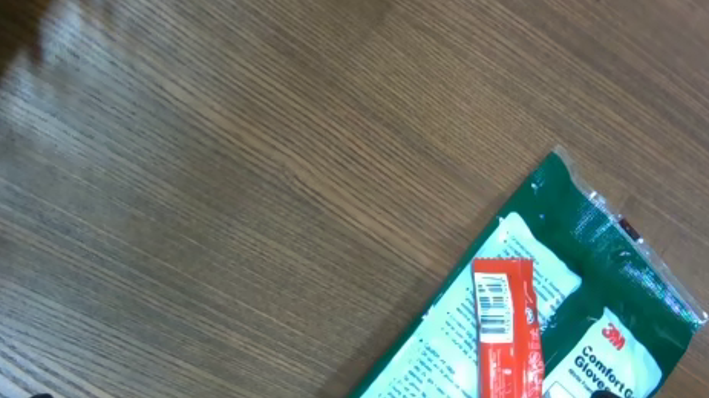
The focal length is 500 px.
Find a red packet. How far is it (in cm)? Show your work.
Position in the image: (510, 351)
Edges: (480, 390), (541, 387)
Apparent size = √((541 − 480)² + (390 − 387)²) = 61 px
Physical size ≈ 2.8 cm
Depth = focal length × physical size / apparent size = 500 × 2.8 / 61 = 23.0 cm
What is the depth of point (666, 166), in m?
0.274
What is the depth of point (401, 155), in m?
0.242
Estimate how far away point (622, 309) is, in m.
0.258
